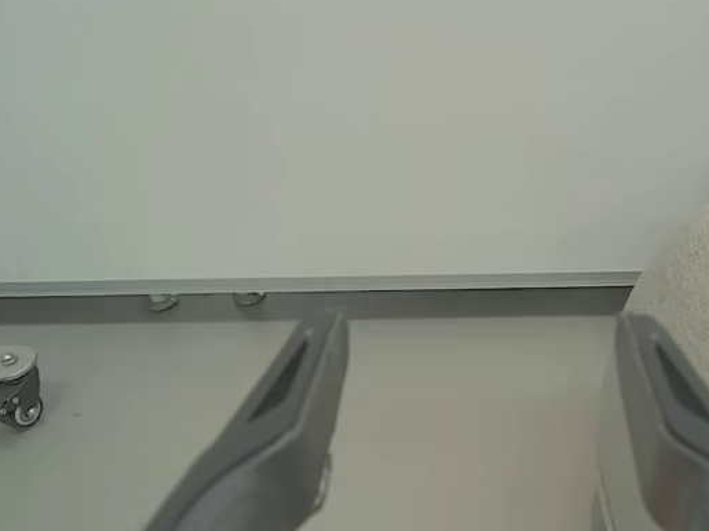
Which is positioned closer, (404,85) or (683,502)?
(683,502)

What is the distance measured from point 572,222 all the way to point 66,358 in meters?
0.606

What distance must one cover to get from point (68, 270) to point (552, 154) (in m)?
0.556

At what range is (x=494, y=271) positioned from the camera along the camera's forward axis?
744mm

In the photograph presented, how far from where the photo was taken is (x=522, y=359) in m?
0.738

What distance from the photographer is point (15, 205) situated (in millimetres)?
771

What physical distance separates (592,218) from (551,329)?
15.4cm

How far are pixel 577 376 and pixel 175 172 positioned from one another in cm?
47.3

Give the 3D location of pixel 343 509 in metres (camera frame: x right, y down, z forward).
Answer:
(-0.009, 0.223, 0.620)

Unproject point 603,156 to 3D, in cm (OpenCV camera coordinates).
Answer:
(24.7, -10.9, 64.5)

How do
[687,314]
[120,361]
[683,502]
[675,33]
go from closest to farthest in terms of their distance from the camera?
1. [683,502]
2. [687,314]
3. [675,33]
4. [120,361]

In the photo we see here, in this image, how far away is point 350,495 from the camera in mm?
632

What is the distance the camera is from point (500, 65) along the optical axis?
60.7 cm

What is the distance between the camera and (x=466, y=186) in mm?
685

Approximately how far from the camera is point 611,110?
0.617 metres

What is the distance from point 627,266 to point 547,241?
97 mm

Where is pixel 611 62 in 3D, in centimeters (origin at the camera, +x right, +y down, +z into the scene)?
(23.4, -18.6, 59.0)

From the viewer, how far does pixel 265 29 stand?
0.618 m

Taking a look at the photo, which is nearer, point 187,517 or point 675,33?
point 187,517

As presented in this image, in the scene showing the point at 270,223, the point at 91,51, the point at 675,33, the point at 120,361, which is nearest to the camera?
the point at 675,33

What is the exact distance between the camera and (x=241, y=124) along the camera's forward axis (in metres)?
0.679

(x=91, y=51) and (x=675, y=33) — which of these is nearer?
(x=675, y=33)

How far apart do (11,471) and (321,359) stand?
724 millimetres
